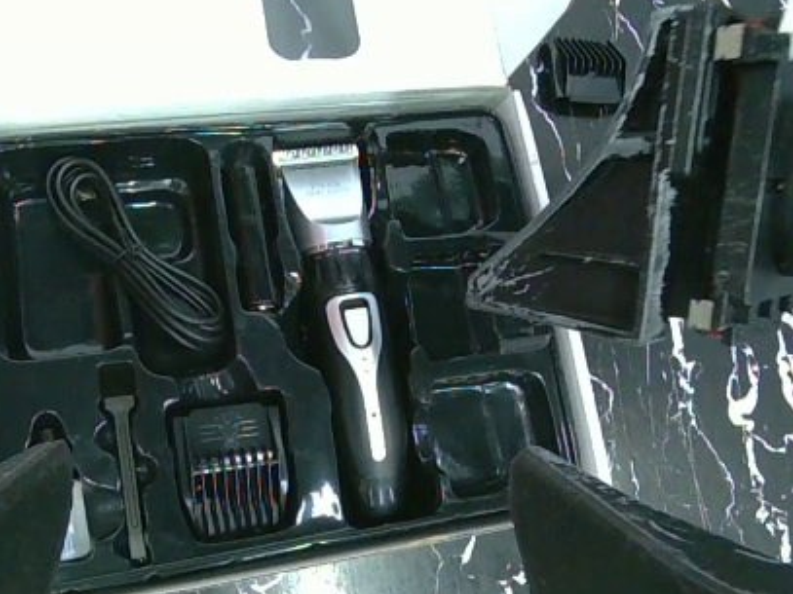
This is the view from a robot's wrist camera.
**Question:** If this photo were printed as a transparency, would the comb attachment appear on the left or right when viewed face-up?
[A] left [B] right
**Answer:** A

**Question:** Is the comb attachment farther from the left or right edge of the photo?
[A] right [B] left
**Answer:** A

